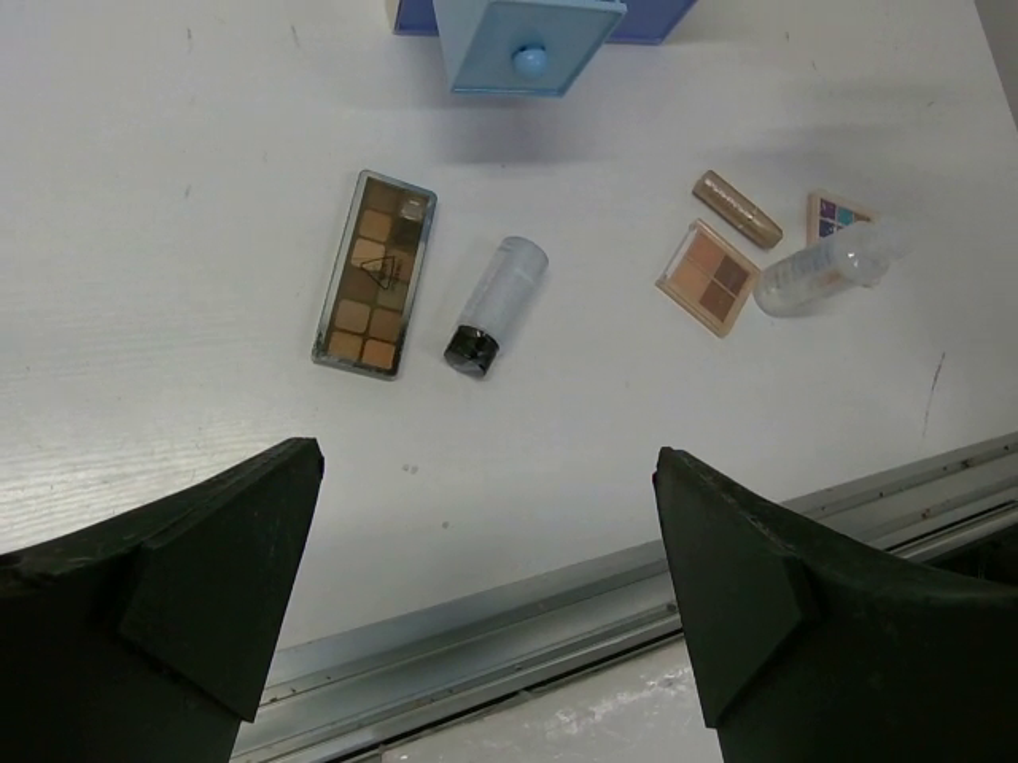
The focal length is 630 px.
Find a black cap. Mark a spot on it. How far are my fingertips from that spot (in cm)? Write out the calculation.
Where the fingertips would meet: pixel (483, 457), depth ~ 14.9 cm
Black cap: pixel (471, 350), depth ~ 37.8 cm
Ahead = object depth - fingertip depth = 37.8 - 14.9 = 22.9 cm
Right of the fingertips ~ -1.7 cm
Down from the fingertips ~ -3.9 cm
Total distance = sqrt(ahead**2 + right**2 + down**2) = sqrt(22.9**2 + (-1.7)**2 + (-3.9)**2) = 23.3 cm
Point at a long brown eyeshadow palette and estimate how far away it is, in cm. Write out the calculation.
Location: (369, 302)
Edges: (336, 265), (416, 284)
Apparent size = sqrt((416 - 336)**2 + (284 - 265)**2) = 82 px
True size ~ 5.1 cm
Depth = focal length * true size / apparent size = 630 * 5.1 / 82 = 39.2 cm
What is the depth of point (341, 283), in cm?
38.4
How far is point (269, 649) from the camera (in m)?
0.122
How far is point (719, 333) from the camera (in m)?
0.475
